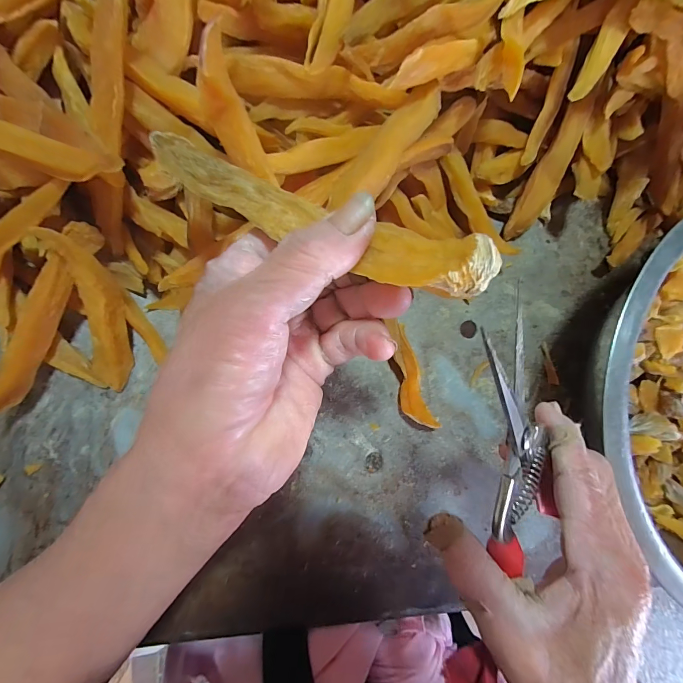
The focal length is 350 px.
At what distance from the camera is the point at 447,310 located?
290mm

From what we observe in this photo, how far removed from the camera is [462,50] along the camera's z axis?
7.86 inches

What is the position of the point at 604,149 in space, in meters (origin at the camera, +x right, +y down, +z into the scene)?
(0.194, -0.142, 0.261)

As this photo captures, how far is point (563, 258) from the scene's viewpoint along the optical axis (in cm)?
30.7

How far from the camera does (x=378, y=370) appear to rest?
27.8cm

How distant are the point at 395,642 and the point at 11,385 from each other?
31.1 centimetres

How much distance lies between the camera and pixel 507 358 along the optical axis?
297mm

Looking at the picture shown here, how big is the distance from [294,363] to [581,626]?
15.4cm

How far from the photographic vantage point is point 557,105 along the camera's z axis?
0.26 meters

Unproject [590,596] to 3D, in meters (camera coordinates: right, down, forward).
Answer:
(0.098, 0.100, 0.139)

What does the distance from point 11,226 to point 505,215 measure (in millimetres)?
335

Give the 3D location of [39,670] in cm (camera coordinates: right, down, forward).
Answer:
(-11.9, 13.0, 14.0)

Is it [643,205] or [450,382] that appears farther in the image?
[643,205]

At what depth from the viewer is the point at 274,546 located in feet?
0.82

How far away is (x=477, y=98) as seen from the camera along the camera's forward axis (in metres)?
0.26

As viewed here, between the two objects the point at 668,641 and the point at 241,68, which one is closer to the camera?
the point at 241,68

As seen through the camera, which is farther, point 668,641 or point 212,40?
point 668,641

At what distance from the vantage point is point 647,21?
0.674ft

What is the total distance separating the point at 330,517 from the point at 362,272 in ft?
0.69

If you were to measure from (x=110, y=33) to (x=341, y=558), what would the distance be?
34.2 cm

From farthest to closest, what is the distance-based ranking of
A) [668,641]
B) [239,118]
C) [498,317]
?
[668,641], [498,317], [239,118]

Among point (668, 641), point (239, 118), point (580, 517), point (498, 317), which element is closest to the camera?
point (580, 517)

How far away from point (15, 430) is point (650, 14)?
0.46m
